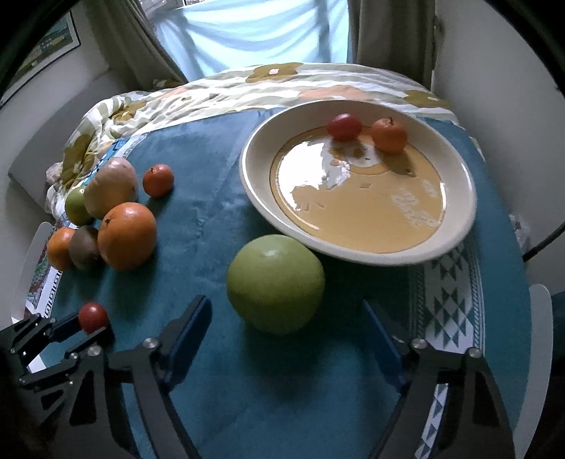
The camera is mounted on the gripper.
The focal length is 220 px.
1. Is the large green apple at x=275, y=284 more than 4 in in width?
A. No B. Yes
A. No
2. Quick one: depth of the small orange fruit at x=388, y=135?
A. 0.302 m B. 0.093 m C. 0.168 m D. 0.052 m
C. 0.168 m
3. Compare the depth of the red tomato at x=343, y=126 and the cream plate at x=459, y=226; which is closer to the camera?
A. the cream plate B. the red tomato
A. the cream plate
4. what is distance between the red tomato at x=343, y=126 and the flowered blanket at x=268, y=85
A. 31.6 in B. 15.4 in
A. 31.6 in
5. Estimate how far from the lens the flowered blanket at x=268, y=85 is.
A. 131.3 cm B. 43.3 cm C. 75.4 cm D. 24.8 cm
C. 75.4 cm
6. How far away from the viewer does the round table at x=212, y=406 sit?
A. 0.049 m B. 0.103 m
B. 0.103 m
